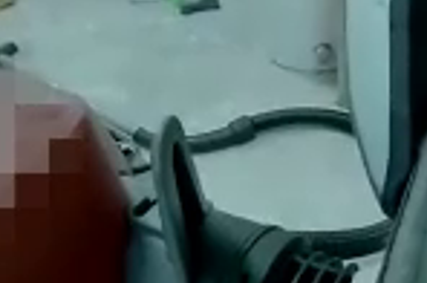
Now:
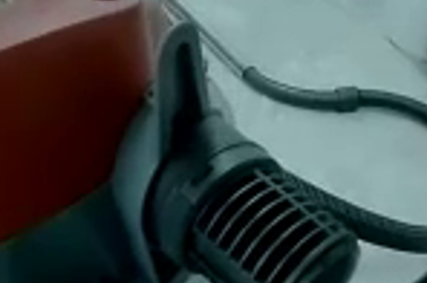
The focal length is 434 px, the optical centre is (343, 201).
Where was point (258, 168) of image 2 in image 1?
[296, 254]
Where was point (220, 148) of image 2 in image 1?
[246, 246]
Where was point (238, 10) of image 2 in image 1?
[114, 83]
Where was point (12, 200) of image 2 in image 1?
out of view
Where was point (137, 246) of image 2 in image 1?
out of view
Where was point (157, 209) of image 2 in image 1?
out of view
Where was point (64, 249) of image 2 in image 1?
out of view
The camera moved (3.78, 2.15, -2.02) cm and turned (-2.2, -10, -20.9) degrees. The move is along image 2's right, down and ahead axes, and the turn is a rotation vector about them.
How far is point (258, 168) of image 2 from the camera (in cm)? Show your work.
Match in image 1: (296, 254)
Lens distortion: small
Without the rotation = (296, 254) rotated by (2.2, 10, 20.9) degrees = (358, 231)
Disparity in x = 358 - 258 = 100 px
Pixels from centre = 358 - 343 = 15 px
Depth = (focal length * move right - pixels from centre * move ahead) / disparity = (434 * 3.78 - 15 * (-2.02)) / 100 = (1640.52 - (-30.3)) / 100 = 1670.82 / 100 = 16.7 cm
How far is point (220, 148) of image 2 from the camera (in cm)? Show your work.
Match in image 1: (246, 246)
Lens distortion: small
Without the rotation = (246, 246) rotated by (2.2, 10, 20.9) degrees = (315, 206)
Disparity in x = 315 - 220 = 95 px
Pixels from centre = 315 - 343 = -28 px
Depth = (focal length * move right - pixels from centre * move ahead) / disparity = (434 * 3.78 - (-28) * (-2.02)) / 95 = (1640.52 - 56.56) / 95 = 1583.96 / 95 = 16.7 cm
